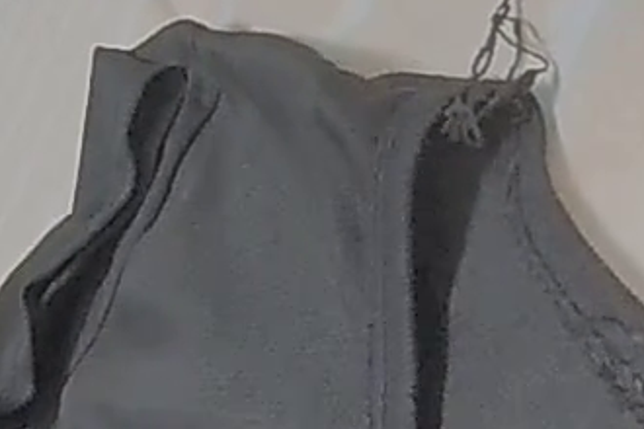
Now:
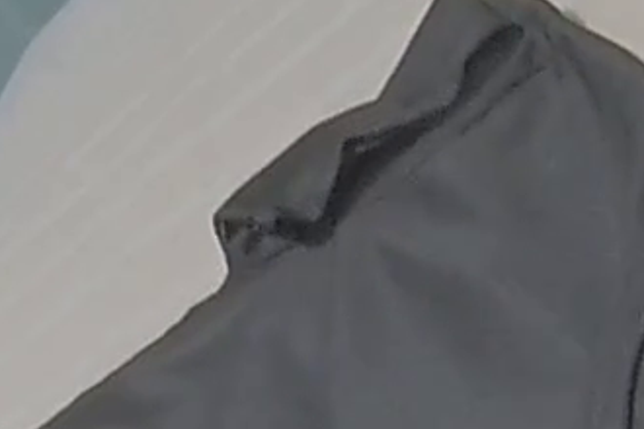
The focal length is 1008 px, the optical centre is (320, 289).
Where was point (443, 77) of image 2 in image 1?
[116, 165]
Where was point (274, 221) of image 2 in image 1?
out of view
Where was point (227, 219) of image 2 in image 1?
out of view
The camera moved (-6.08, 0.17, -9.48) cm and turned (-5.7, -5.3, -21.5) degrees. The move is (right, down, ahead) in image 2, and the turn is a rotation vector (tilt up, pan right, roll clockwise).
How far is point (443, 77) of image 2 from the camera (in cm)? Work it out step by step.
Same point in image 1: (116, 165)
Lens distortion: small
With the camera's turn undone = (116, 165) rotated by (5.7, 5.3, 21.5) degrees = (285, 16)
Shift in x = 285 − 443 = -158 px
Pixels from centre = 285 − 320 = -35 px
Depth = (focal length × move right − pixels from centre × move ahead) / shift = (1008 × (-6.08) − (-35) × (-9.48)) / (-158) = (-6128.64 − 331.8) / (-158) = -6460.44 / (-158) = 40.9 cm
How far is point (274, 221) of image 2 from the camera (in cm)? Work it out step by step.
Same point in image 1: out of view, so can't triangulate
Depth ≈ 42.4 cm
